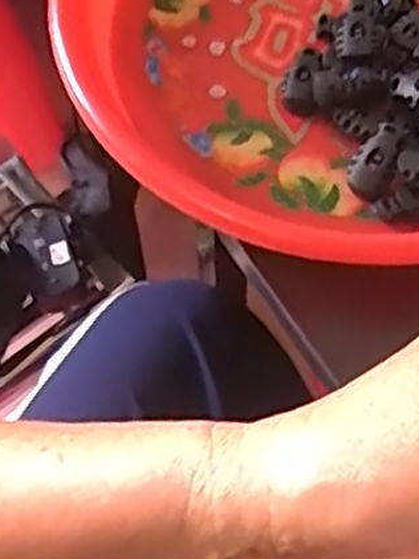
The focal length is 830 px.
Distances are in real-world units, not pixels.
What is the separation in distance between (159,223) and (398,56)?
783 millimetres

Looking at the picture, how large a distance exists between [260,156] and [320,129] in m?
0.03

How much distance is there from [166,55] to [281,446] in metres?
0.19

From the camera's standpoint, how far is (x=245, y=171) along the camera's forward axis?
32.8 centimetres

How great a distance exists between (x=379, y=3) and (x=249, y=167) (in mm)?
92

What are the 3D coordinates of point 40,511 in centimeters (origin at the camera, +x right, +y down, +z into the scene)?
(-5.1, 7.0, 24.8)

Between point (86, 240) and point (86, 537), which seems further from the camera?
point (86, 240)

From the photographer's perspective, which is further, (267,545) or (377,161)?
(377,161)

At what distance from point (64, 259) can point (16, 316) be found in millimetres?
70

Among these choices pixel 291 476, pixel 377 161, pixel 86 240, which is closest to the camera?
pixel 291 476

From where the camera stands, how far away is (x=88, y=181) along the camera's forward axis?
0.85 metres

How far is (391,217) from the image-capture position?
30.8 cm

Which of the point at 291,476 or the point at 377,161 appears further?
the point at 377,161

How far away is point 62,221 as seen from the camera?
0.81 m

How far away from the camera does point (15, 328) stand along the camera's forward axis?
2.583 ft

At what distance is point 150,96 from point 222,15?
52 mm

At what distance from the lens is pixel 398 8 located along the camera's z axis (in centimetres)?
35.3

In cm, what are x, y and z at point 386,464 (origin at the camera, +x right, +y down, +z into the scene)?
(4.5, 4.7, 20.3)

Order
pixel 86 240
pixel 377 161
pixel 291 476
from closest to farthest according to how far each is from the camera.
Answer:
pixel 291 476, pixel 377 161, pixel 86 240

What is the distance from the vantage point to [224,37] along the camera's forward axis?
359mm

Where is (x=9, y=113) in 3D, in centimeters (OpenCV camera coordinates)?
(-26.7, -21.9, 118.7)

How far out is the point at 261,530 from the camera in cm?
22.1

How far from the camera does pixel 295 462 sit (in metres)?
0.22
